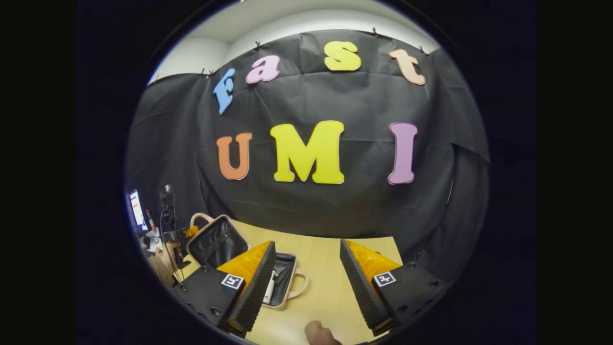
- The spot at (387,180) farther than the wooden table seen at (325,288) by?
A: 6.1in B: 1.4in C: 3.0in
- A
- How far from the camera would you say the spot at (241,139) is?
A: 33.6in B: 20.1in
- A
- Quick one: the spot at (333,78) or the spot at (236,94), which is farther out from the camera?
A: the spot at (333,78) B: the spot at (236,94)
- B
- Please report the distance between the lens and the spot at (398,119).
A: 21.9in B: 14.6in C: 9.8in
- A
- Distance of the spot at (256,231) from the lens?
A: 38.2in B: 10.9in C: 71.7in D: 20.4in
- A
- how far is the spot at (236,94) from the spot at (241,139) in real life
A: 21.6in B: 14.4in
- B
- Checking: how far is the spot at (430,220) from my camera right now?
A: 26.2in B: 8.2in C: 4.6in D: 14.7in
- A
